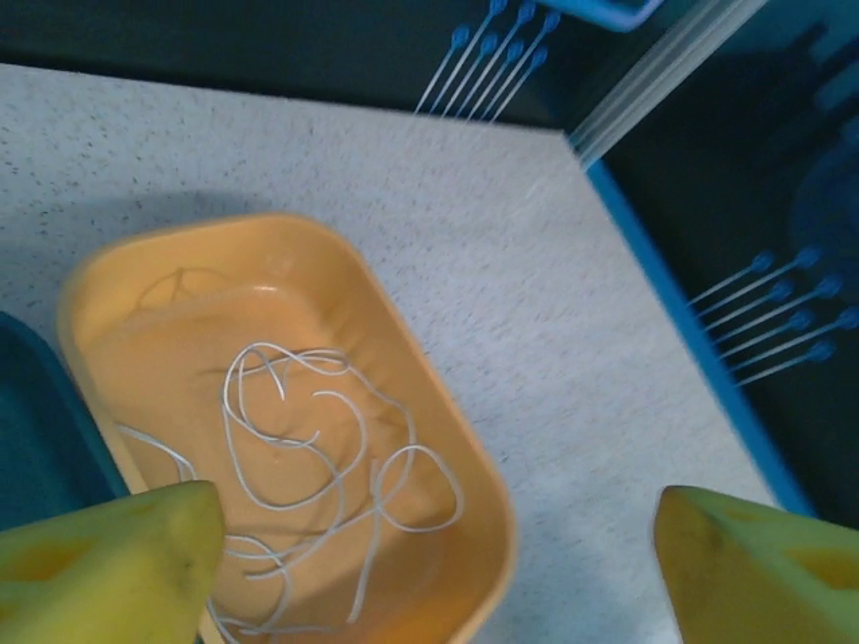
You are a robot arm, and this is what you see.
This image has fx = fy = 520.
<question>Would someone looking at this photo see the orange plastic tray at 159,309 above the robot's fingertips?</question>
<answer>yes</answer>
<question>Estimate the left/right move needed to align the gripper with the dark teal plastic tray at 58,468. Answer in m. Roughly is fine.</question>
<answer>left: 0.18 m</answer>
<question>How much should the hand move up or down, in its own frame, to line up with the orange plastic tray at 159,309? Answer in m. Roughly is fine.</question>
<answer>down: 0.06 m</answer>
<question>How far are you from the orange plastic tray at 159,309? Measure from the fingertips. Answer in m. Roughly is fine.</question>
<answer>0.26 m</answer>
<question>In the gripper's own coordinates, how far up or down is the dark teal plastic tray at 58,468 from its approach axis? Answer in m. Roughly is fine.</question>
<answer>down: 0.10 m</answer>
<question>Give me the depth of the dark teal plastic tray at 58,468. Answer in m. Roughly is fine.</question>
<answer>0.24 m</answer>
